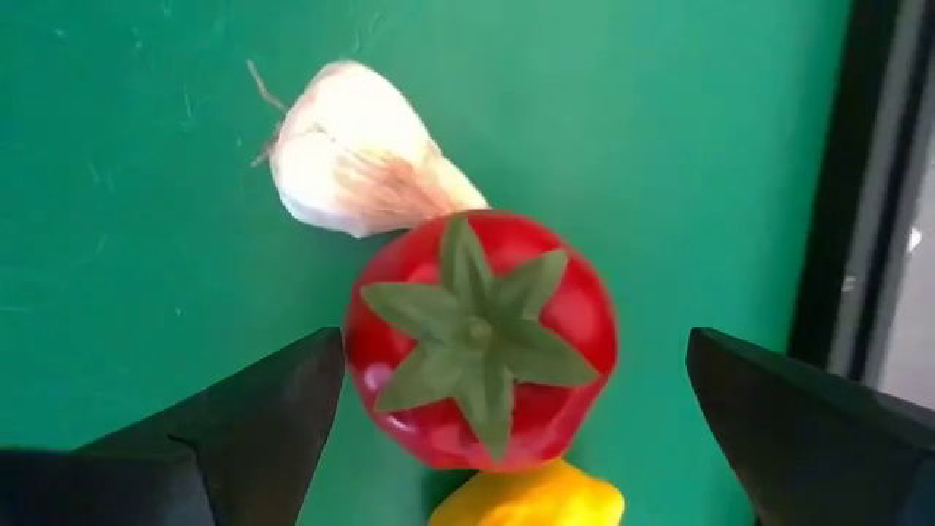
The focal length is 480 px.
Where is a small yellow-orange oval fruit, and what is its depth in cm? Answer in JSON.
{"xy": [529, 501], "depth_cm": 13.5}
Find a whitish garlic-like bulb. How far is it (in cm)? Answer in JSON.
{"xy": [358, 167], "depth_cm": 11.4}
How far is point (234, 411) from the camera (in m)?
0.07
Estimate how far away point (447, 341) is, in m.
0.10
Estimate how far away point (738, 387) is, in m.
0.09
